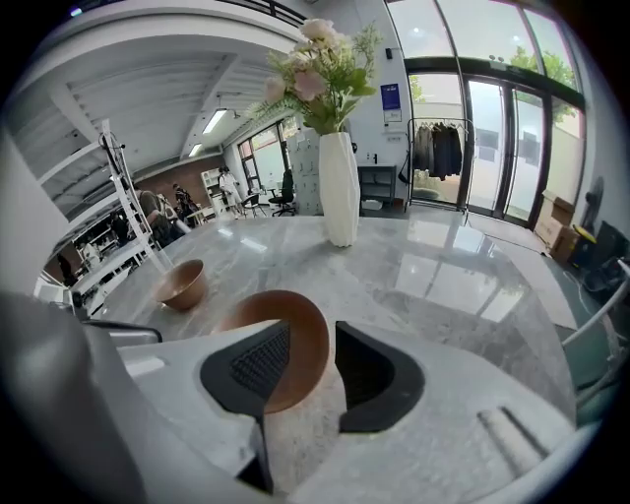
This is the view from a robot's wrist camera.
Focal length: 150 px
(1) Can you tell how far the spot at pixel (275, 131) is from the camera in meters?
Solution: 3.72 m.
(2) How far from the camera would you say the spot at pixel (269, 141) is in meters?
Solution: 4.02 m.
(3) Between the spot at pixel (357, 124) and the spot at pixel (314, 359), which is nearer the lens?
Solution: The spot at pixel (314, 359).
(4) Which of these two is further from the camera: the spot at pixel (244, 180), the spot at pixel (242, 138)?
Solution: The spot at pixel (244, 180).
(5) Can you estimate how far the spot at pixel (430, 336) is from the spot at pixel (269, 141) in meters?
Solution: 5.43 m.
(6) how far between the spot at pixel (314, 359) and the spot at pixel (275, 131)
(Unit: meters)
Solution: 5.22 m.
